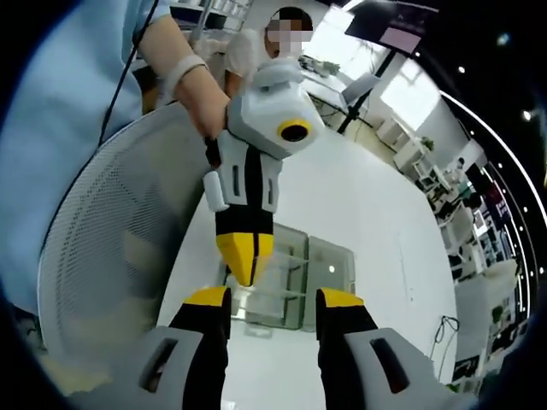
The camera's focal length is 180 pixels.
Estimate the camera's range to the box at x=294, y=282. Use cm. approximately 28.1 cm
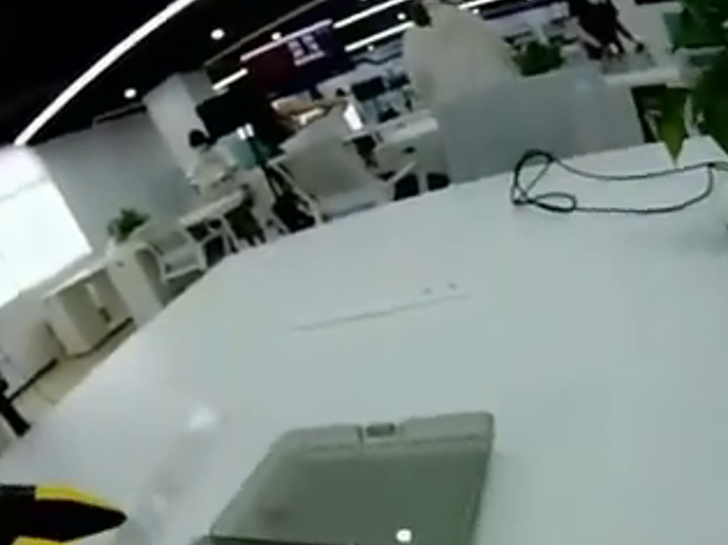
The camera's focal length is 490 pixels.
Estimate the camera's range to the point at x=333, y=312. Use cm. approximately 65.3 cm
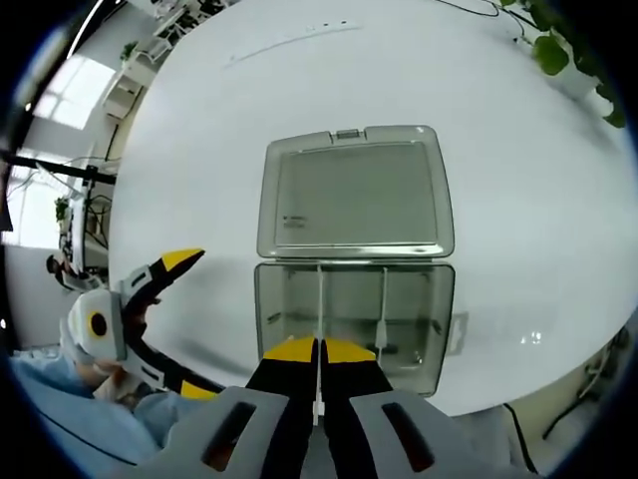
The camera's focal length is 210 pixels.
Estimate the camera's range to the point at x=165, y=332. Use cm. approximately 28.8 cm
